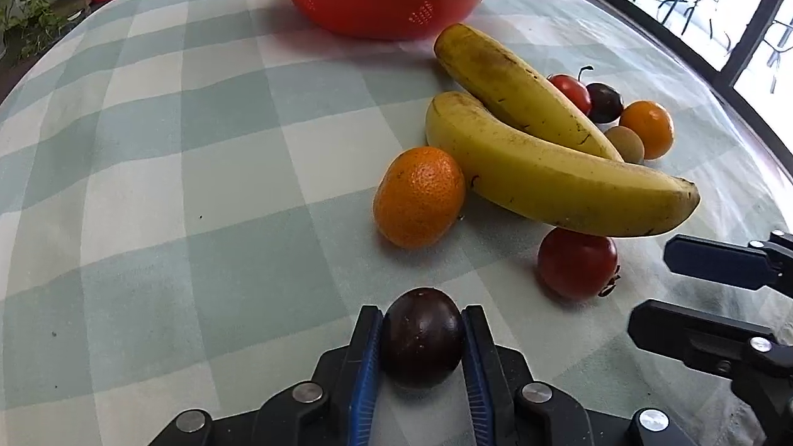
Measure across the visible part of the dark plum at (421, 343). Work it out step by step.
True size ≈ 3.0 cm
Edge pixels: (421, 287), (421, 387)
Size in pixels = 387 - 287 = 100 px
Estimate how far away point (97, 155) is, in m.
0.165
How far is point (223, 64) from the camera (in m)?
0.232
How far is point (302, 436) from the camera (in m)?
0.065
